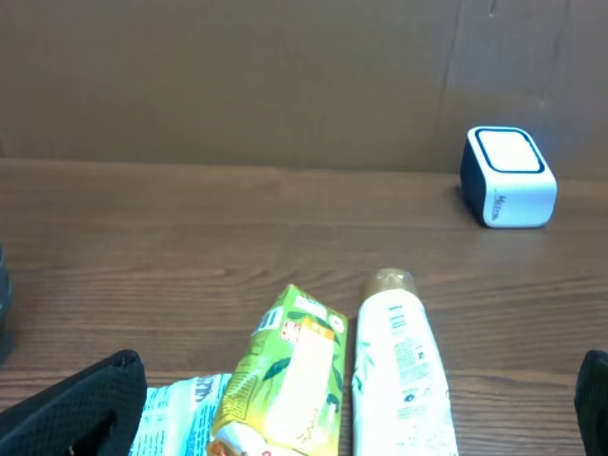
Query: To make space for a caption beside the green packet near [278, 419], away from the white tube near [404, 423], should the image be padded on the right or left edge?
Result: left
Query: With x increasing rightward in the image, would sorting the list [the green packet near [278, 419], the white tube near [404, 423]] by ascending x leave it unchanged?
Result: yes
